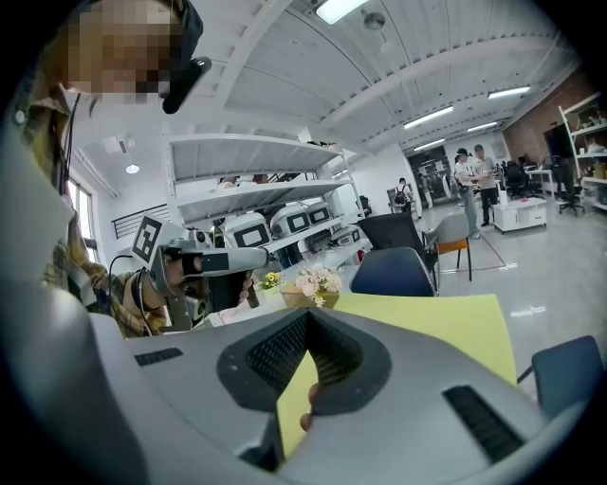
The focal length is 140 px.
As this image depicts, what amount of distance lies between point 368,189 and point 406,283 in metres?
5.49

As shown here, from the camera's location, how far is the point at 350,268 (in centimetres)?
224.6

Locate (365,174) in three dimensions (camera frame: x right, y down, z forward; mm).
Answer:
(2310, -2496, 5158)

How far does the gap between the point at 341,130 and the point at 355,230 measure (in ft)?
9.13

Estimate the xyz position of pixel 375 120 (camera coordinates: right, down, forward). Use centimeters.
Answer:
(167.0, -288.1, 273.4)

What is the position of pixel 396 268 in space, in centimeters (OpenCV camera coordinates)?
(46.1, 15.8, 65.7)

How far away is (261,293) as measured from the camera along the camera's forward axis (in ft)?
3.29

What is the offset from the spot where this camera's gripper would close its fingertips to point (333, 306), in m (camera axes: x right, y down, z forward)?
(0.108, 0.212, 0.410)

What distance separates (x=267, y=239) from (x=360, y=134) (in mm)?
4109

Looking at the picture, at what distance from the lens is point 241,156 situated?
1165 mm

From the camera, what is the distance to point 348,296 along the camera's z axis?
548 millimetres

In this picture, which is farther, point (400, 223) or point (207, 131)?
point (207, 131)

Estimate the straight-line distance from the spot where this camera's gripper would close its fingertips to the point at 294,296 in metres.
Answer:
0.47

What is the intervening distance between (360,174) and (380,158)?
994 mm

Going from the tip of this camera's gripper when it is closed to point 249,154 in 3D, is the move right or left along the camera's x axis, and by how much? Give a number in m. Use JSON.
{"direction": "left", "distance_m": 0.532}

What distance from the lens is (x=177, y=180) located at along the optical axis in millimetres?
1027

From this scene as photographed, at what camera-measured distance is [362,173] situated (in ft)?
17.14

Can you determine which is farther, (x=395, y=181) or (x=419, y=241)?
(x=395, y=181)

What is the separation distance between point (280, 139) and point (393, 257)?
1.31 meters

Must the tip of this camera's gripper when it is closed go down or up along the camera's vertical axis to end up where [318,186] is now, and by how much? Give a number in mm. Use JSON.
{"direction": "up", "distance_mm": 592}

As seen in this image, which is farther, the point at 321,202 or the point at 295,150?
the point at 321,202

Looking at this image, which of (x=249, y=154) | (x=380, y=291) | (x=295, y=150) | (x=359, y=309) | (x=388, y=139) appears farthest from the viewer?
(x=388, y=139)

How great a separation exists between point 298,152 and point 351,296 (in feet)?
5.13

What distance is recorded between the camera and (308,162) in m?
1.86

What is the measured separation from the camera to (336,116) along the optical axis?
2212 millimetres

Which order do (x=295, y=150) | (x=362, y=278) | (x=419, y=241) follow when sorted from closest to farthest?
(x=362, y=278)
(x=419, y=241)
(x=295, y=150)

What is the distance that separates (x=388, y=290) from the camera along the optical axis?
2.113ft
